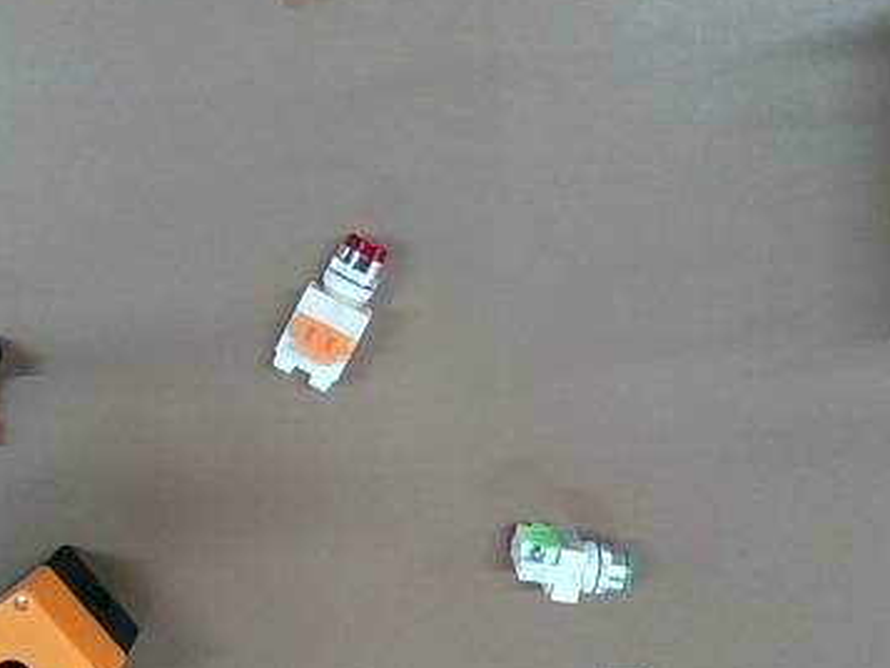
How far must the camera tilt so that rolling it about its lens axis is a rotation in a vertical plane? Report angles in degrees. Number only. 79
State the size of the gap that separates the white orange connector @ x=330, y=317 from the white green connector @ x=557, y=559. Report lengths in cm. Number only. 12.9
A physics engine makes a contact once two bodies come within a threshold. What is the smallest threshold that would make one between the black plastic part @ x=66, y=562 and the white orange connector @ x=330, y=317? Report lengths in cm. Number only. 16.7
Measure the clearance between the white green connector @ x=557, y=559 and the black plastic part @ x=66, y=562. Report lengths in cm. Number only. 22.0
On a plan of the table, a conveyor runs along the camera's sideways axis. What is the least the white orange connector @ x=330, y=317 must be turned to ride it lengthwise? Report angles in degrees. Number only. 62
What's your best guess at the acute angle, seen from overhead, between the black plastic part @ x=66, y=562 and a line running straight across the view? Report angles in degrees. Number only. 51
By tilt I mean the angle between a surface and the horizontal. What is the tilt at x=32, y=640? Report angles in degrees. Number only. 4
